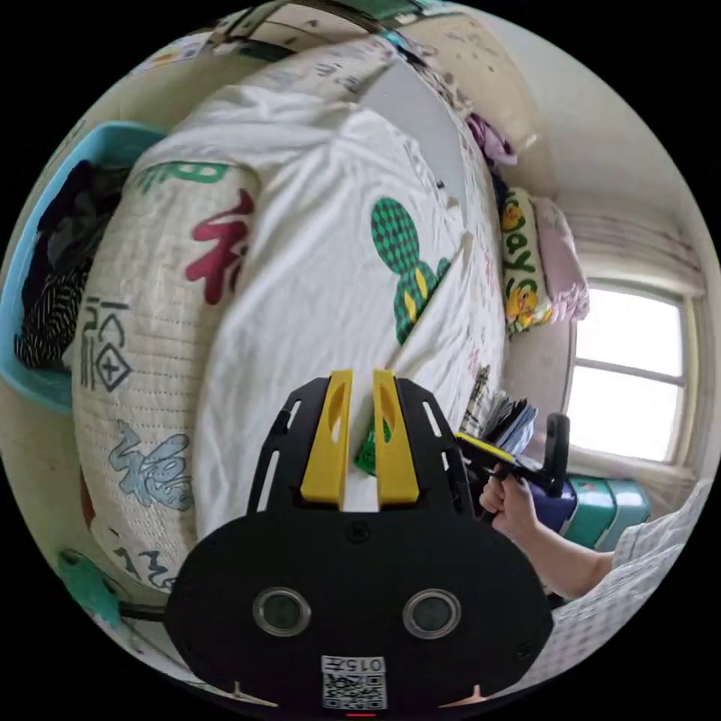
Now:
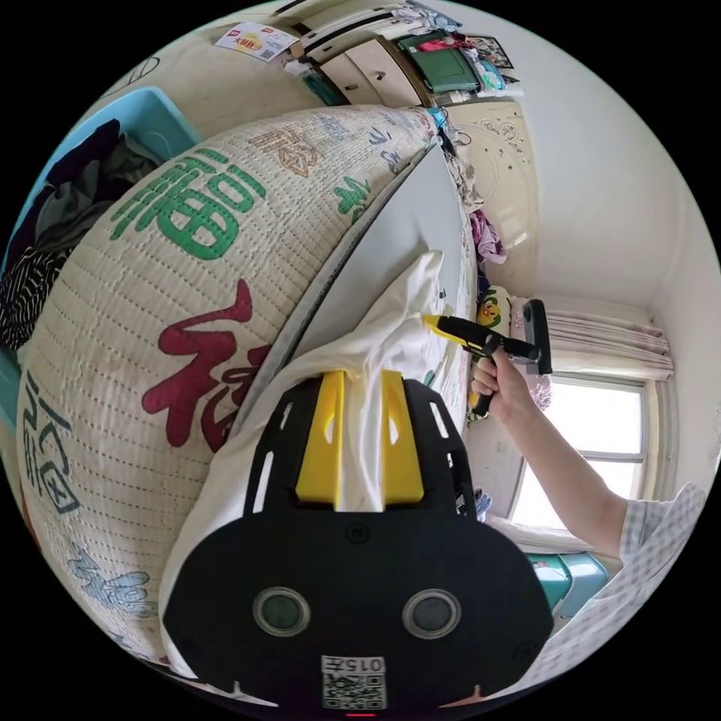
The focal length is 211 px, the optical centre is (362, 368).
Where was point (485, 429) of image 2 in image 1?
[527, 344]
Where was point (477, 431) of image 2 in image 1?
[519, 345]
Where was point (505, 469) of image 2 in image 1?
[551, 380]
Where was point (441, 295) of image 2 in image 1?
[440, 187]
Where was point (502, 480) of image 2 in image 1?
[548, 391]
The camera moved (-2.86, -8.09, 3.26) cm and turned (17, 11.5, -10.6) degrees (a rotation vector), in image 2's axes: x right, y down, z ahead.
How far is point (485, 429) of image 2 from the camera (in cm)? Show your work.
In image 1: (527, 344)
Lens distortion: too large to triangulate
Depth: about 158.9 cm
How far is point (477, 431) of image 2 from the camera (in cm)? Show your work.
In image 1: (519, 345)
Lens distortion: too large to triangulate
Depth: about 161.4 cm
